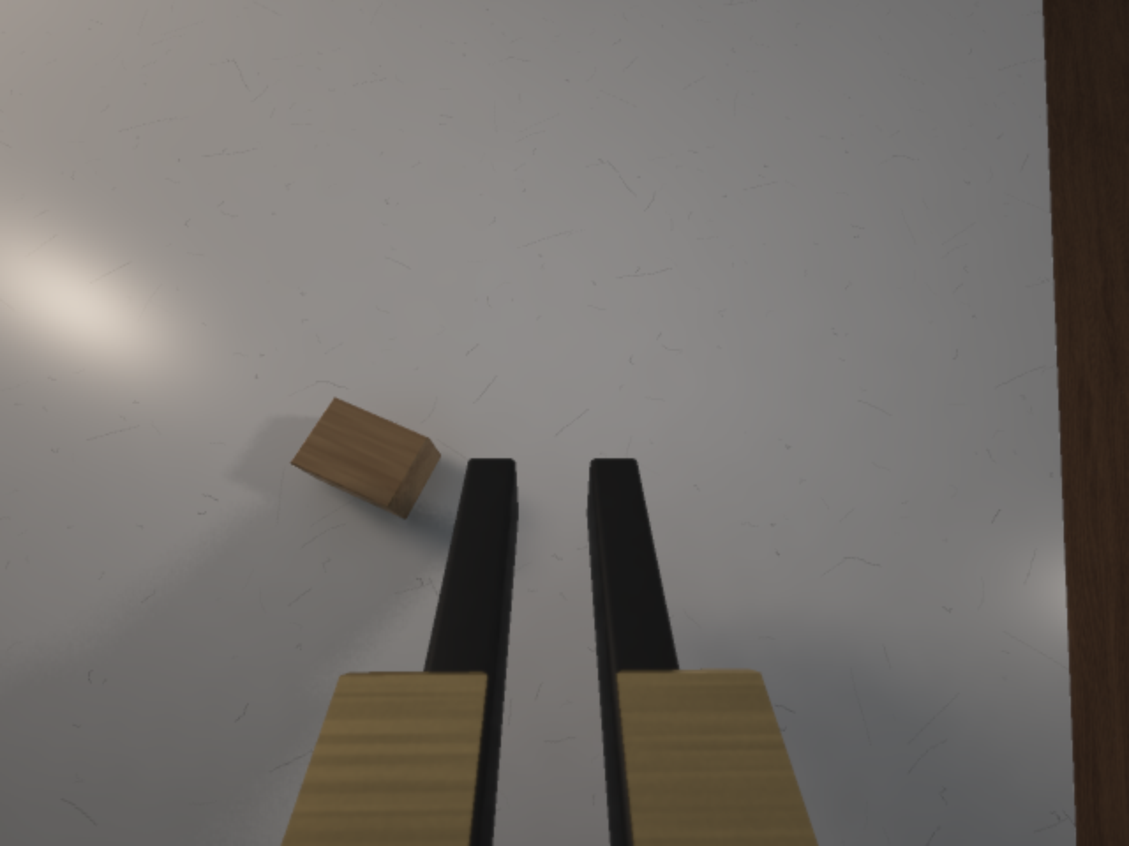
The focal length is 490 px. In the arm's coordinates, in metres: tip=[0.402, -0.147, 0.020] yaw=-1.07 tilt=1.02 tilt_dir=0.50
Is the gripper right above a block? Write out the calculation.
Block: pixel (367, 457)
Spot straight below the gripper: (552, 516)
Offset right in the image ≈ -0.050 m
Offset up in the image ≈ 0.013 m
Image right, in the arm's axes = (cos(yaw), sin(yaw)) = (cos(-1.07), sin(-1.07)) = (0.480, -0.877)
Image up, in the arm's axes = (-sin(yaw), cos(yaw)) = (0.877, 0.480)
Move = offset right · image right + offset up · image up = -0.050 · (0.480, -0.877) + 0.013 · (0.877, 0.480) = (-0.013, 0.050) m
Target = tip + move = (0.402, -0.147) + (-0.013, 0.050) = (0.389, -0.097) m
Length of the move = √((-0.013)² + 0.050²) = 0.052 m
Lined up (within 0.02 m)? 0.052 ≥ 0.02, so no
